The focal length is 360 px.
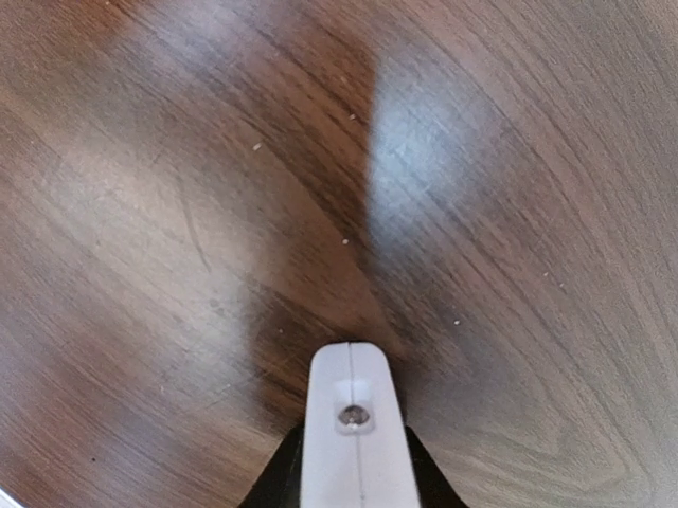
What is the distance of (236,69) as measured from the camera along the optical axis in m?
0.06

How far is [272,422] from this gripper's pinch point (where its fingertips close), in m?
0.02

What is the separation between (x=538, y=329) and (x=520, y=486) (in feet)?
0.25

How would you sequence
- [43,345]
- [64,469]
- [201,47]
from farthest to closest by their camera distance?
[64,469] → [43,345] → [201,47]

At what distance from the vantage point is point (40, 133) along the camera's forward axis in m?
0.07

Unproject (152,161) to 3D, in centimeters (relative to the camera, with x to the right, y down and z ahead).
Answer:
(-4.2, -2.0, 6.9)

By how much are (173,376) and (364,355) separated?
5.3cm

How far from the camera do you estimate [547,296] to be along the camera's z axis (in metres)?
0.08

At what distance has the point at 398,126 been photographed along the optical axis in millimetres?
68

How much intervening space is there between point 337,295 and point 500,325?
42mm

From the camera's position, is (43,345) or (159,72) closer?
(159,72)

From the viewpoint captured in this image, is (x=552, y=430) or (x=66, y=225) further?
(x=552, y=430)

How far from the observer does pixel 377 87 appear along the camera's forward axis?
6.6cm

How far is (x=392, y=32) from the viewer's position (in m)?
0.06

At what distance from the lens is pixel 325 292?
0.08 meters

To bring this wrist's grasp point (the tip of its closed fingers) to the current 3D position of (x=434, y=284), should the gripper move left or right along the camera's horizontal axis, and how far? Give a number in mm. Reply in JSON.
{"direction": "right", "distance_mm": 19}

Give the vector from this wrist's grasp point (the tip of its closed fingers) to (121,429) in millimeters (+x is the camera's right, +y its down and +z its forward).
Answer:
(-77, 5, 3)

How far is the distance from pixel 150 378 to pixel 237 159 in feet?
0.22

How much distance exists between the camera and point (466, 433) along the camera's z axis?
0.10 m

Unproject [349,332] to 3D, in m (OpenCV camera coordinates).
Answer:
(0.001, 0.019, 0.083)

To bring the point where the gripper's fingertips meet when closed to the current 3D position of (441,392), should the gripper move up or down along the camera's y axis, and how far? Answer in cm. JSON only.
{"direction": "up", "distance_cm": 1.7}

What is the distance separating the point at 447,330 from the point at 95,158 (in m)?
0.09

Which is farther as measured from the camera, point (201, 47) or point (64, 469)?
point (64, 469)

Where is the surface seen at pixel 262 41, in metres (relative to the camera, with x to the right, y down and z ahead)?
(-0.016, -0.042, 0.062)

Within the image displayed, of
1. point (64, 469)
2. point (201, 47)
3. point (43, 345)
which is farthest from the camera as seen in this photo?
point (64, 469)

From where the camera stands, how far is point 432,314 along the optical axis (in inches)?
3.22

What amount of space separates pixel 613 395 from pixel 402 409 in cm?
8.0
